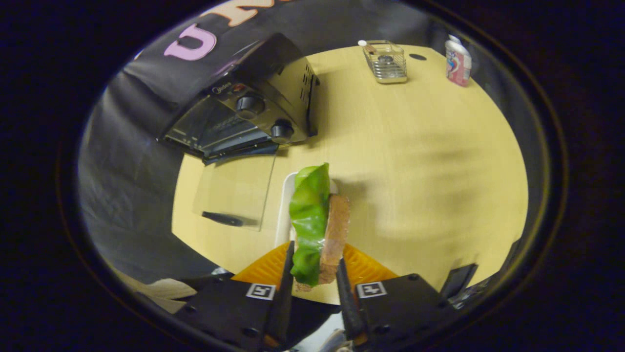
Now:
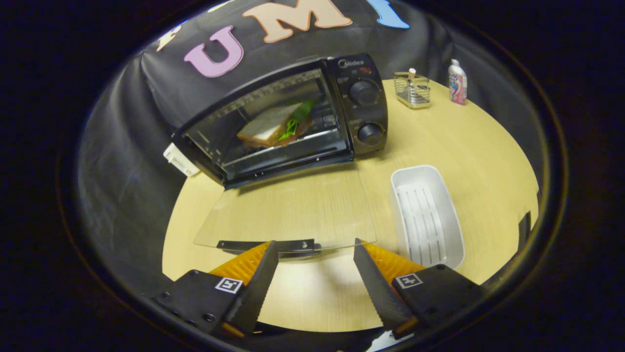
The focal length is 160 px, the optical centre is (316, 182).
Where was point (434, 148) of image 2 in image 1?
[373, 138]
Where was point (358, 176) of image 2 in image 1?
[285, 161]
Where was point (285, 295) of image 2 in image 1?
[233, 241]
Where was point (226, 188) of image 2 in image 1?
[206, 164]
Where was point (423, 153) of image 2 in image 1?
[354, 143]
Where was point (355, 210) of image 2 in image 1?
[274, 191]
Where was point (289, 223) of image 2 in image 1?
[238, 193]
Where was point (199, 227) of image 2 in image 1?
[195, 190]
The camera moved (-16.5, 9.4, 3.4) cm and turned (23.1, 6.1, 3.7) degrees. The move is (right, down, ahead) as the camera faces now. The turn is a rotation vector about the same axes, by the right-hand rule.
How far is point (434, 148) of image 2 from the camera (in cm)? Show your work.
Same point in image 1: (373, 138)
Lens distortion: too large to triangulate
Estimated depth ≈ 24.7 cm
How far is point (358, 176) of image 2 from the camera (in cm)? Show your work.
Same point in image 1: (285, 161)
Lens distortion: small
Corrected for the turn = (285, 161) rotated by (-23.1, -6.1, -3.7) degrees = (266, 230)
Parallax in x = 266 - 358 = -92 px
Pixels from centre = 266 - 316 = -50 px
Depth = (focal length × move right - pixels from centre × move ahead) / parallax = (160 × (-16.5) - (-50) × 3.4) / (-92) = (-2640 - (-170)) / (-92) = -2470 / (-92) = 26.8 cm
